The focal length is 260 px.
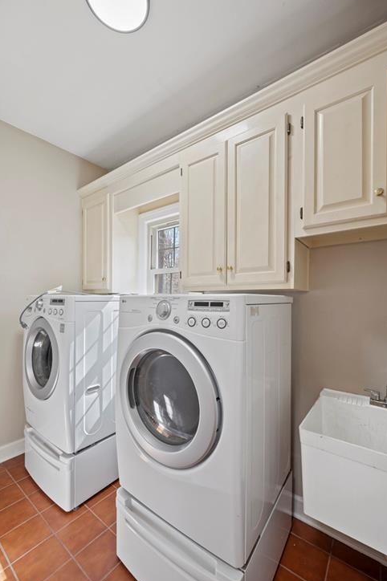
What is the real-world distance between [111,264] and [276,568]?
225 centimetres

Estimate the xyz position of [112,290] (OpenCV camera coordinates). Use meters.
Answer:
(-0.74, 0.01, 2.37)

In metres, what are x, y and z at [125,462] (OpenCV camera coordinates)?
(-0.32, 0.81, 1.21)

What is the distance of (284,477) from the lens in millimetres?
1421

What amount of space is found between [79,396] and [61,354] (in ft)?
0.96

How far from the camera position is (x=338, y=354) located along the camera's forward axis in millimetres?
1484

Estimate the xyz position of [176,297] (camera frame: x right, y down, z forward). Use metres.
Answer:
(-0.07, 0.03, 1.06)

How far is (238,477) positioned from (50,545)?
1.22 m

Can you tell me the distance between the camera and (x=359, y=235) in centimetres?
133

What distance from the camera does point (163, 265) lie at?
254 cm

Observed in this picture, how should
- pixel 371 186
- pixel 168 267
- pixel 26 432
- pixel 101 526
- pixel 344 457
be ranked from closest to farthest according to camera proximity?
1. pixel 344 457
2. pixel 371 186
3. pixel 101 526
4. pixel 26 432
5. pixel 168 267

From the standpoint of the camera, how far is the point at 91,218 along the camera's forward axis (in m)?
2.56

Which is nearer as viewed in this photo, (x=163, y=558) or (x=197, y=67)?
(x=163, y=558)

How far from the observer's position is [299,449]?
63.4 inches

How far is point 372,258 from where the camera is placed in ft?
4.63

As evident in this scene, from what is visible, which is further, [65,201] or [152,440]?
[65,201]

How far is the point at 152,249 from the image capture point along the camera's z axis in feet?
8.52

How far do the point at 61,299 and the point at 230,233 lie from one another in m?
1.12

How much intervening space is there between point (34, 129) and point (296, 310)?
8.32 feet

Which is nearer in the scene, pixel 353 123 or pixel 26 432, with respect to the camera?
pixel 353 123

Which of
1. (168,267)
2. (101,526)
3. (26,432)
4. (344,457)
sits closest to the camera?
(344,457)

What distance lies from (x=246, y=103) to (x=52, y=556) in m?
2.58

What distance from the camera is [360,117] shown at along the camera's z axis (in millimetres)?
1130
